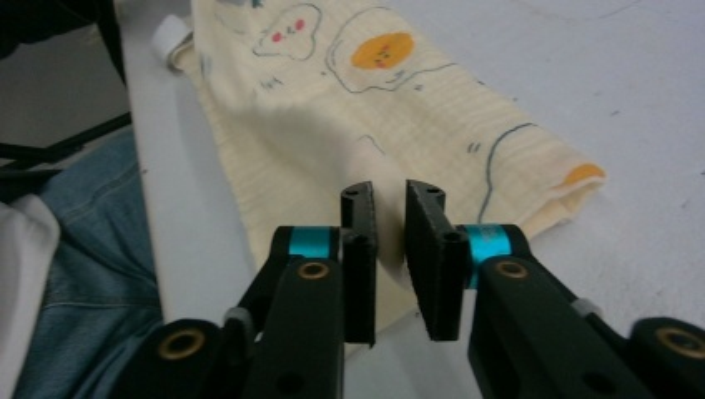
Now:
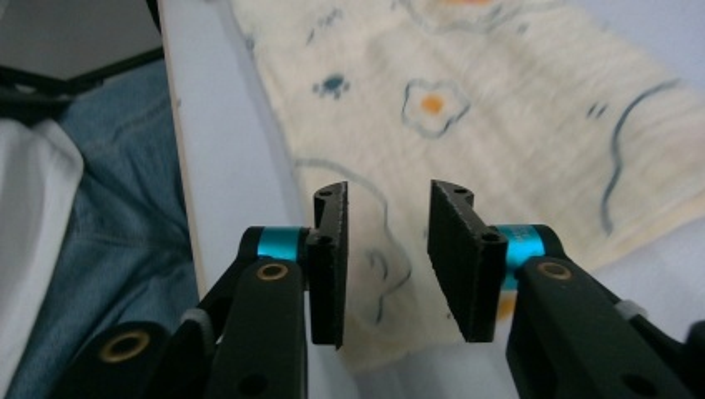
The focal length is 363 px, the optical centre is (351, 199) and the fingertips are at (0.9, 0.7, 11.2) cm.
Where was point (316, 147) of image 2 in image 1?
[262, 200]
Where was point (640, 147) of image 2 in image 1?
[503, 173]
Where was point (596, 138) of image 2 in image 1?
[474, 169]
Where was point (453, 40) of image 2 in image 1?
[368, 100]
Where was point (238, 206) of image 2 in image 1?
[197, 258]
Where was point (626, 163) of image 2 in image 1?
[494, 187]
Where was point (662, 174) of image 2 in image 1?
[517, 193]
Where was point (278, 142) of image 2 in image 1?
[228, 199]
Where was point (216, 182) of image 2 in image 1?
[178, 237]
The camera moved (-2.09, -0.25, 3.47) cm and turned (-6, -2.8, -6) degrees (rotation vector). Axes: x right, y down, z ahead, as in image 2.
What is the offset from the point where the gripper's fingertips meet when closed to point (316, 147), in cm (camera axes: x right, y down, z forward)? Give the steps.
Same point in image 1: (262, 200)
Lens distortion: small
Without the rotation = (262, 200) rotated by (6, 2.8, 6) degrees = (282, 154)
Disparity in x = 282 − 316 = -34 px
Pixels from centre = 282 − 351 = -69 px
Depth = (focal length × move right − pixels from centre × move ahead) ÷ disparity = (363 × (-2.09) − (-69) × 3.47) ÷ (-34) = (-758.67 − (-239.43)) ÷ (-34) = -519.24 ÷ (-34) = 15.3 cm
Right of the camera = (x − centre x) × depth ÷ focal length = (316 − 351) × 15.3 ÷ 363 = -1.5 cm
Down from the camera = (y − centre y) × depth ÷ focal length = (147 − 199) × 15.3 ÷ 363 = -2.2 cm
From the fingertips = (right, down, depth) − fingertips = (-1.5, -2.2, 15.3) − (0.9, 0.7, 11.2) = (-2.4, -2.9, 4.1) cm
Between the fingers? no
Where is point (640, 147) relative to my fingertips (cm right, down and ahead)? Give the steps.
Same point in image 1: (503, 173)
Lens distortion: small
Without the rotation = (503, 173) rotated by (6, 2.8, 6) degrees = (530, 151)
Disparity in x = 530 − 640 = -110 px
Pixels from centre = 530 − 351 = 179 px
Depth = (focal length × move right − pixels from centre × move ahead) ÷ disparity = (363 × (-2.09) − 179 × 3.47) ÷ (-110) = (-758.67 − 621.13) ÷ (-110) = -1379.8 ÷ (-110) = 12.5 cm
Right of the camera = (x − centre x) × depth ÷ focal length = (640 − 351) × 12.5 ÷ 363 = 10.0 cm
Down from the camera = (y − centre y) × depth ÷ focal length = (147 − 199) × 12.5 ÷ 363 = -1.8 cm
From the fingertips = (right, down, depth) − fingertips = (10.0, -1.8, 12.5) − (0.9, 0.7, 11.2) = (9.1, -2.5, 1.3) cm
Between the fingers? no
